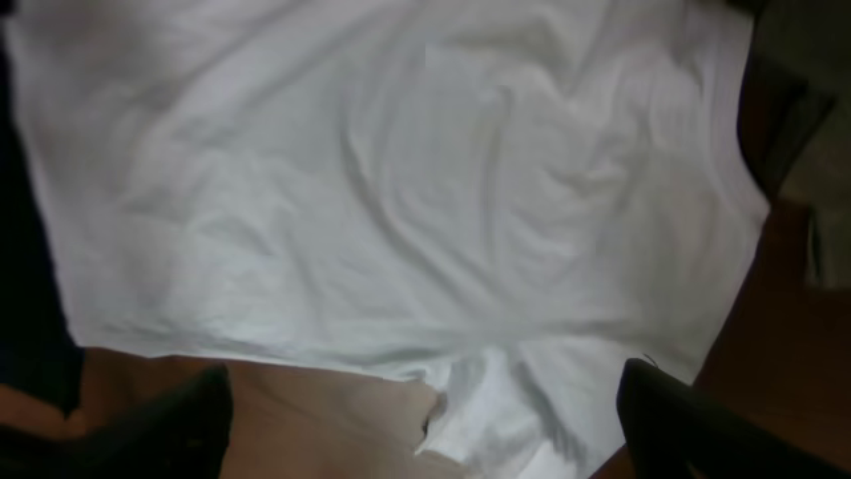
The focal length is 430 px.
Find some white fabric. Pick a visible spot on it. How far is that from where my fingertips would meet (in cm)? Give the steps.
Where the fingertips would meet: pixel (420, 396), depth ≈ 9.5 cm
White fabric: pixel (391, 188), depth ≈ 37.5 cm
Ahead = object depth − fingertip depth = 37.5 − 9.5 = 28.0 cm
Right of the fingertips ≈ -2.6 cm
Down from the fingertips ≈ -7.8 cm
Total distance = √(ahead² + right² + down²) = √(28.0² + (-2.6)² + (-7.8)²) = 29.2 cm
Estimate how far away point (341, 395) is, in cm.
42.5
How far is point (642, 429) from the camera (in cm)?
8.5
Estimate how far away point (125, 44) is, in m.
0.40
